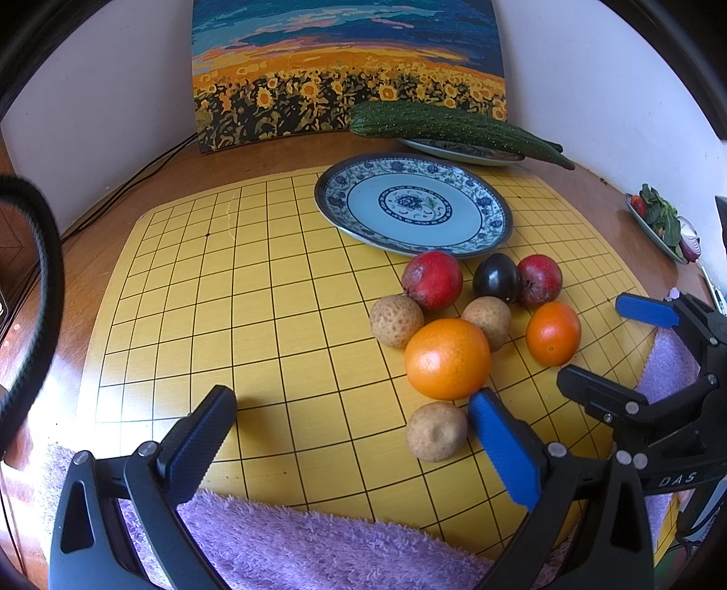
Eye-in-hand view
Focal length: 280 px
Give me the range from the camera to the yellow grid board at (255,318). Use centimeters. 14.1cm
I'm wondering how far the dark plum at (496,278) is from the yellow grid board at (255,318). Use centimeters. 12.6cm
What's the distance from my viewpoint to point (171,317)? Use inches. 5.5in
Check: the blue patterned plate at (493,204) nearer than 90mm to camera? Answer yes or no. no
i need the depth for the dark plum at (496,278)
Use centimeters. 12.7cm
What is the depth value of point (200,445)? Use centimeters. 7.2cm
